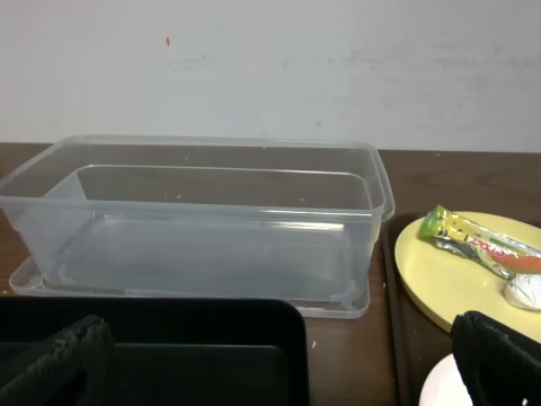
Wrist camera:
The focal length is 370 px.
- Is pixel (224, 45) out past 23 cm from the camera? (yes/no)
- Yes.
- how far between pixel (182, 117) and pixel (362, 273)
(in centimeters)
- 42.3 cm.
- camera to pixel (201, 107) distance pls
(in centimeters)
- 58.9 cm.
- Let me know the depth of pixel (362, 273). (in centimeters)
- 29.7 cm.
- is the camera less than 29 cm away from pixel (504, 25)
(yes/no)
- No.
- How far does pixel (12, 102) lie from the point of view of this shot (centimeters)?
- 61.3 cm.
